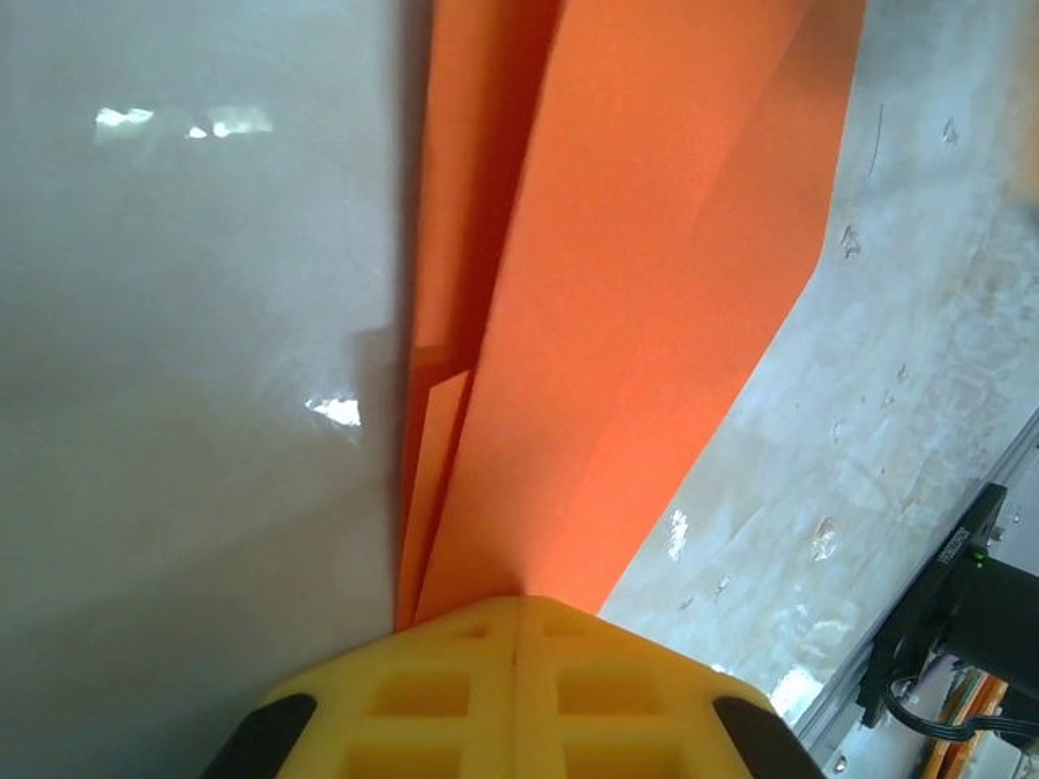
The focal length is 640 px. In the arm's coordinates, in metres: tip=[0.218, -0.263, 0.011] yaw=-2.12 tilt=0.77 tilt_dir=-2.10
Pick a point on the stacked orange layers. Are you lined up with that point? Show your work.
Stacked orange layers: at (650, 245)
Where the gripper would land if it went straight down: (511, 626)
Error right in the image ~ 0.021 m
Error up in the image ~ 0.052 m
Image right, in the arm's axes = (cos(yaw), sin(yaw)) = (cos(-2.12), sin(-2.12)) = (-0.522, -0.853)
Image up, in the arm's axes = (-sin(yaw), cos(yaw)) = (0.853, -0.522)
Move = error right * image right + error up * image up = 0.021 * (-0.522, -0.853) + 0.052 * (0.853, -0.522) = (0.033, -0.045) m
New position = tip + move = (0.218, -0.263) + (0.033, -0.045) = (0.251, -0.308) m
Distance to move = sqrt(0.033**2 + (-0.045)**2) = 0.056 m
Lined up (within 0.02 m)? 0.056 >= 0.02, so no
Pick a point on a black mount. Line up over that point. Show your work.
Black mount: at (958, 617)
Where the gripper would land if it went straight down: (511, 626)
Error right in the image ~ 0.307 m
Error up in the image ~ -0.186 m
Image right, in the arm's axes = (cos(yaw), sin(yaw)) = (cos(-2.12), sin(-2.12)) = (-0.522, -0.853)
Image up, in the arm's axes = (-sin(yaw), cos(yaw)) = (0.853, -0.522)
Move = error right * image right + error up * image up = 0.307 * (-0.522, -0.853) + (-0.186) * (0.853, -0.522) = (-0.319, -0.165) m
New position = tip + move = (0.218, -0.263) + (-0.319, -0.165) = (-0.101, -0.428) m
Distance to move = sqrt((-0.319)**2 + (-0.165)**2) = 0.359 m
Lined up before the move (within 0.02 m)? 0.359 >= 0.02, so no
